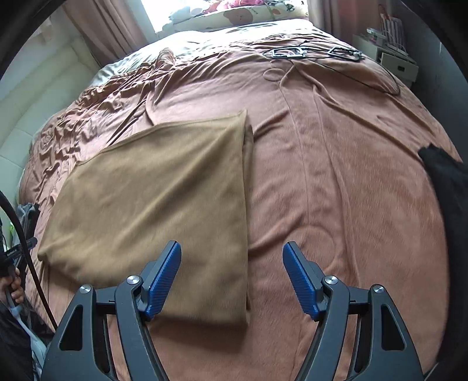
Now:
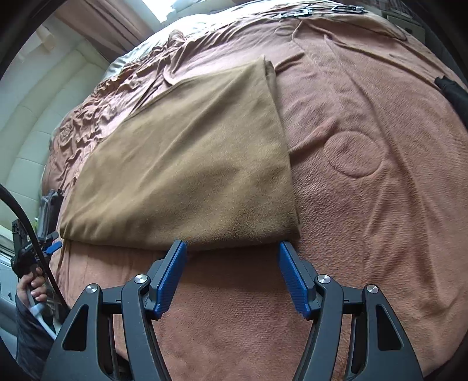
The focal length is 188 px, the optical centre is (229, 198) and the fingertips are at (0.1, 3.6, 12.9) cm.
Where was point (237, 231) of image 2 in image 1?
[201, 317]
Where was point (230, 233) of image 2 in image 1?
[195, 317]
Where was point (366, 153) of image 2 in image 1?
[321, 251]
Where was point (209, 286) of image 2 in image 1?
[180, 342]
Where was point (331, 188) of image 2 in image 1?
[281, 283]
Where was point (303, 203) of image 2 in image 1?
[256, 294]
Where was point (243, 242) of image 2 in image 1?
[206, 323]
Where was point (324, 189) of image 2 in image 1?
[275, 283]
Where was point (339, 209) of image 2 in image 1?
[285, 301]
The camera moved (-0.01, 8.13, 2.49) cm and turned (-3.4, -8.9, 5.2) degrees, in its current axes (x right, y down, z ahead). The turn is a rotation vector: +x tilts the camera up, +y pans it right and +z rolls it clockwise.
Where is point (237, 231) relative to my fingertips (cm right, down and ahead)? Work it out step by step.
Match in image 1: (201, 317)
Lens distortion: too large to triangulate
Depth ≈ 14.4 cm
Right of the camera = (x - centre x) × depth / focal length = (237 - 229) × 14.4 / 188 = 0.6 cm
Down from the camera = (y - centre y) × depth / focal length = (231 - 198) × 14.4 / 188 = 2.5 cm
From the fingertips = (right, down, depth) - fingertips = (0.6, 2.5, 14.4) - (0.1, 3.6, 12.9) = (0.5, -1.1, 1.5) cm
Between the fingers? no
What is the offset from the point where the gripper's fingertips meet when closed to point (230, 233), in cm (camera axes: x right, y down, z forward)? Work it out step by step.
Match in image 1: (195, 317)
Lens distortion: too large to triangulate
Depth ≈ 14.5 cm
Right of the camera = (x - centre x) × depth / focal length = (230 - 229) × 14.5 / 188 = 0.1 cm
Down from the camera = (y - centre y) × depth / focal length = (233 - 198) × 14.5 / 188 = 2.7 cm
From the fingertips = (right, down, depth) - fingertips = (0.1, 2.7, 14.5) - (0.1, 3.6, 12.9) = (0.0, -0.9, 1.6) cm
Between the fingers? no
